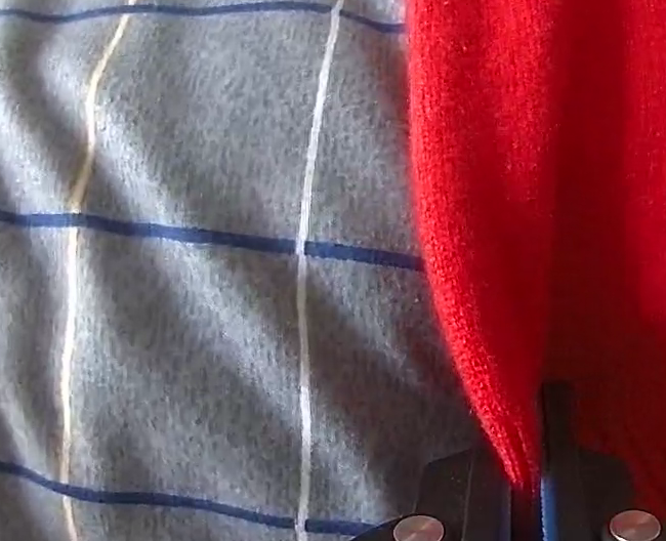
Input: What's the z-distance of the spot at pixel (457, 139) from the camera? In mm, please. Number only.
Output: 105
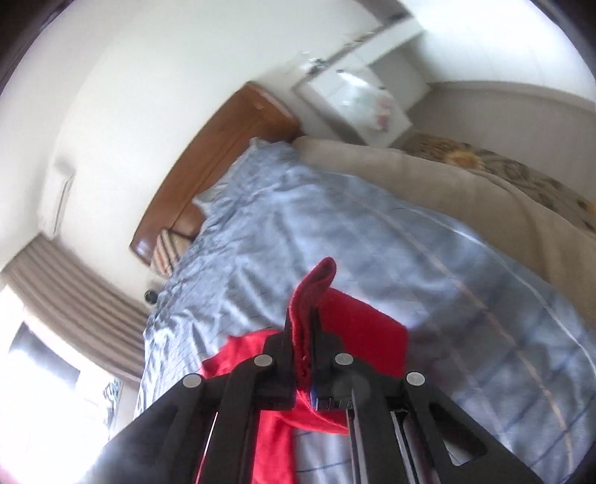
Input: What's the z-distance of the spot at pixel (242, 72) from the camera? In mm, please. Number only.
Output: 1286
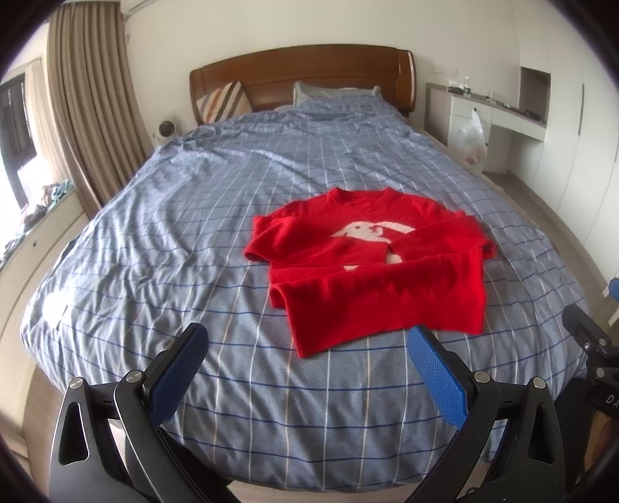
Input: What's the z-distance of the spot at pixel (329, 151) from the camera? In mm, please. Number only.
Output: 822
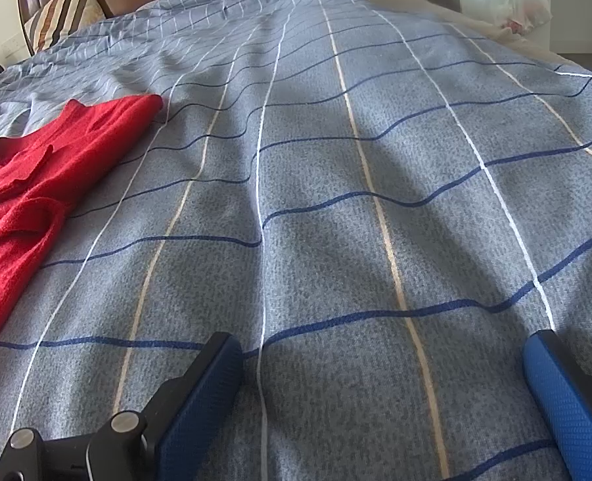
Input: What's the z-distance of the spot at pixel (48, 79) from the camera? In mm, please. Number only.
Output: 910
